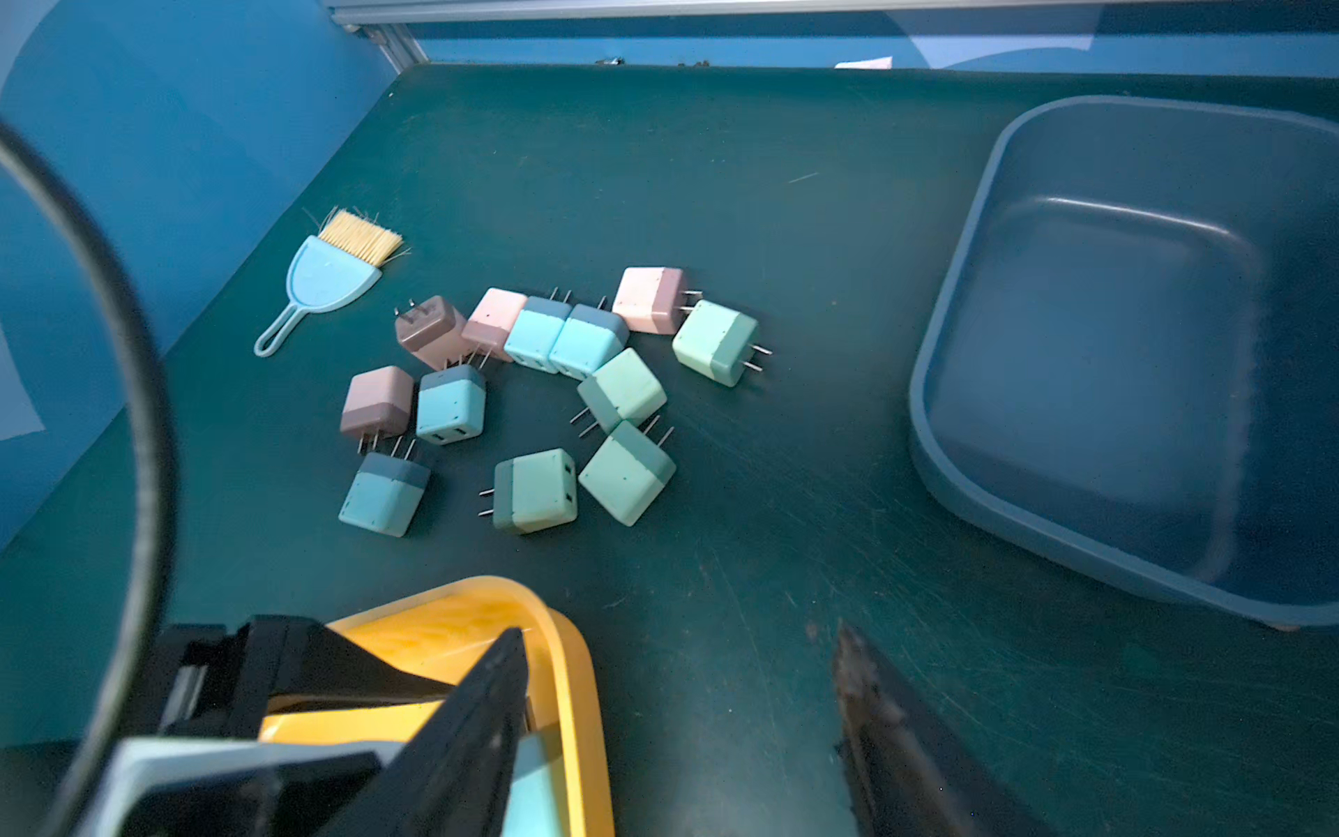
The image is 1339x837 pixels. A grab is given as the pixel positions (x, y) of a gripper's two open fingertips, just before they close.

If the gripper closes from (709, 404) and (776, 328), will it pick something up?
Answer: Yes

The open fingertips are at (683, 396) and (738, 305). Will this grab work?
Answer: Yes

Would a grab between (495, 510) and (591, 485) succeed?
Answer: No

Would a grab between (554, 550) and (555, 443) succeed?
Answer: Yes

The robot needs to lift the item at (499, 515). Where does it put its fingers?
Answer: [[497, 543], [587, 453]]

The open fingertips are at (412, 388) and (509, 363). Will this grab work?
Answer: No

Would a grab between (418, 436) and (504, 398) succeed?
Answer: Yes

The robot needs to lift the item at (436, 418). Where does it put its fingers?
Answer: [[407, 434], [511, 409]]

